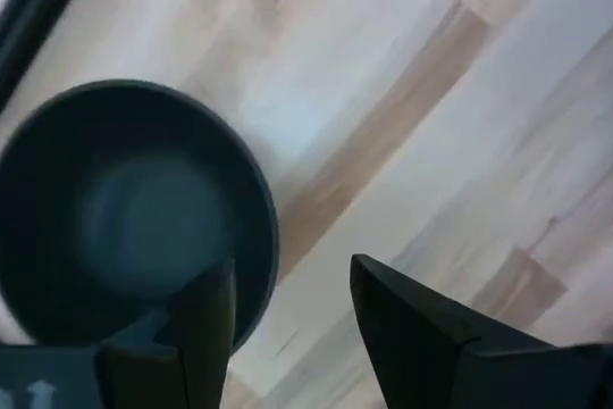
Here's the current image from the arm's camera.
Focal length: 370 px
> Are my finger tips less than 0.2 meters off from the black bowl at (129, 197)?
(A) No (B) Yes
B
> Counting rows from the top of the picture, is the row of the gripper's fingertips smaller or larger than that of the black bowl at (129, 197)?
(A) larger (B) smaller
A
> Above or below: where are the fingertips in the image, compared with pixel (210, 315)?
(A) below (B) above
B
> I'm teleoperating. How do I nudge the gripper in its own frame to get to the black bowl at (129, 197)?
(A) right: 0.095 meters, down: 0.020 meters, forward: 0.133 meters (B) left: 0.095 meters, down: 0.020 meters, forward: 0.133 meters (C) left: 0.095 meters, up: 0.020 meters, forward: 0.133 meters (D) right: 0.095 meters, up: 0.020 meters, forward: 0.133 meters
B
